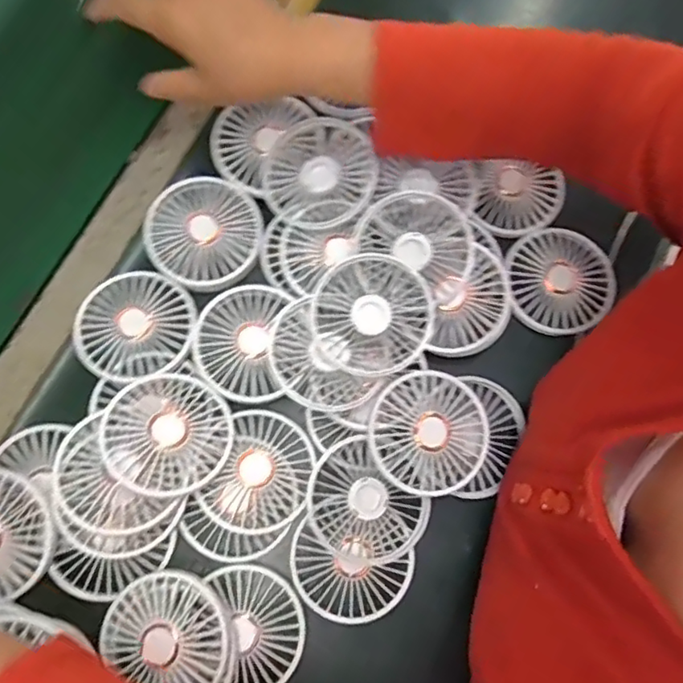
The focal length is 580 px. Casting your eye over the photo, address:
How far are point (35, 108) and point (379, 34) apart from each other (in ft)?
1.547

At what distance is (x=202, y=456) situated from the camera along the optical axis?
41.0 cm

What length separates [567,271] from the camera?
0.464m

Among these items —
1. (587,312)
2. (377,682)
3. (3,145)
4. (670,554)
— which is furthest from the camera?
(3,145)

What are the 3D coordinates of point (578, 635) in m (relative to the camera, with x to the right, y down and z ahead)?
(0.105, 0.129, 0.255)

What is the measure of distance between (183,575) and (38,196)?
0.527 meters

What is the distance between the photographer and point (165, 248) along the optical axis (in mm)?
448

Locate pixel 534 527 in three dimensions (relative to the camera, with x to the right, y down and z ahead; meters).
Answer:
(0.107, 0.103, 0.322)

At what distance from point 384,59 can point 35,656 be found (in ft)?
1.334

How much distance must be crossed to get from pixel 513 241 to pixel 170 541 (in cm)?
35.5

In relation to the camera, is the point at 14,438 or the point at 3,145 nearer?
the point at 14,438

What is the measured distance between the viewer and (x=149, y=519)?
15.73 inches

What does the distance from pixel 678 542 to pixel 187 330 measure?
13.29 inches

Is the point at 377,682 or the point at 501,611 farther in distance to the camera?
the point at 377,682

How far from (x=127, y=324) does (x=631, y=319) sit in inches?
13.38

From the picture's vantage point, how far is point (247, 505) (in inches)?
16.63

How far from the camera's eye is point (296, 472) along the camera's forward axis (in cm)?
42.7

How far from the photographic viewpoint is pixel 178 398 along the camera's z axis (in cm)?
43.1

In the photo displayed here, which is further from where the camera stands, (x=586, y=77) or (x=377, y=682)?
(x=377, y=682)

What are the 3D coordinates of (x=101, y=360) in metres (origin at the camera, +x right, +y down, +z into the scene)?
(-0.179, 0.014, 0.431)

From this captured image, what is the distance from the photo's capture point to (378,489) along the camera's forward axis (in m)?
0.423

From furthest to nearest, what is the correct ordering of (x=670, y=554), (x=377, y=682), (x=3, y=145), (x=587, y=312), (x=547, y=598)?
(x=3, y=145)
(x=587, y=312)
(x=377, y=682)
(x=547, y=598)
(x=670, y=554)

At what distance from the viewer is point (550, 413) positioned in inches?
14.21
